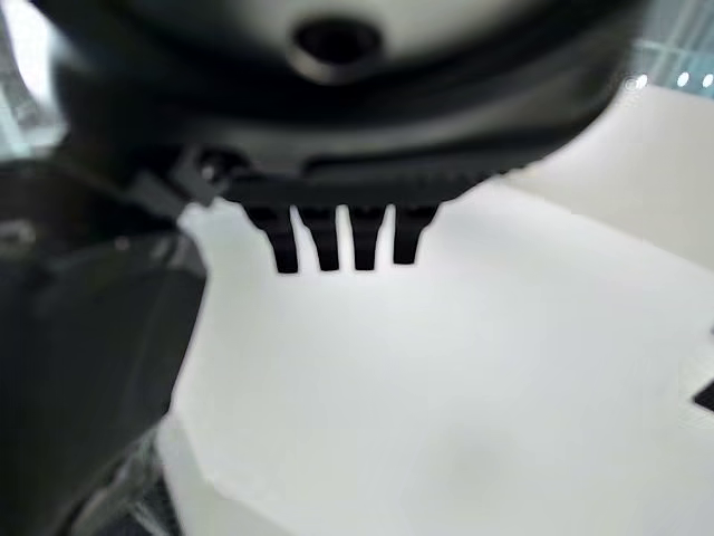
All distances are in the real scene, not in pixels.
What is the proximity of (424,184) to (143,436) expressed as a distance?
86 mm

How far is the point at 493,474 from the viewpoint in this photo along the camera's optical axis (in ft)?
2.125

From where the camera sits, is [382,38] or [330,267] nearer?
[382,38]

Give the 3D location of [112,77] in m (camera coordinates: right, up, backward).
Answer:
(-0.036, 0.030, -0.049)

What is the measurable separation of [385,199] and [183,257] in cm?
4.6

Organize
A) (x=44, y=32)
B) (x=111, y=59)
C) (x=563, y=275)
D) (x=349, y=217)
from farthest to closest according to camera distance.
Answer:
(x=563, y=275) → (x=44, y=32) → (x=349, y=217) → (x=111, y=59)

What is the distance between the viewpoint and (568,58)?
52mm

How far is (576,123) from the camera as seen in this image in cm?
6.1

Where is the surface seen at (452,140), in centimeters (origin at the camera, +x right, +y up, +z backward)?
(1.7, 2.5, -6.1)

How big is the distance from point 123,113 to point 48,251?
2.3 cm

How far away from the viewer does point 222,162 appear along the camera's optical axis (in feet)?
0.203

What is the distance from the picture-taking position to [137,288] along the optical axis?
6.1cm

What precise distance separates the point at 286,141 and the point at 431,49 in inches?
1.05

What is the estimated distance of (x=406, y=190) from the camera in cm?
7.6

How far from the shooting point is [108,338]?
0.061 meters

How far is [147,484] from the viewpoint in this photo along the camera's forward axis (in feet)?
0.295

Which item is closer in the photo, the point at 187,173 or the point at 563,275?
the point at 187,173

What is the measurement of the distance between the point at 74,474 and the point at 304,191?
7.4 centimetres

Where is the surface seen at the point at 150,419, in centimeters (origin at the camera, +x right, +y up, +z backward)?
(-4.7, -3.2, -7.7)

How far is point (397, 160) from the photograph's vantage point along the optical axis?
6.4 centimetres

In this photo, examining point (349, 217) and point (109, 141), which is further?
point (349, 217)

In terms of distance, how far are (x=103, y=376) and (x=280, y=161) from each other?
52 millimetres

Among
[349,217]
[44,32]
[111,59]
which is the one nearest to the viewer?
[111,59]
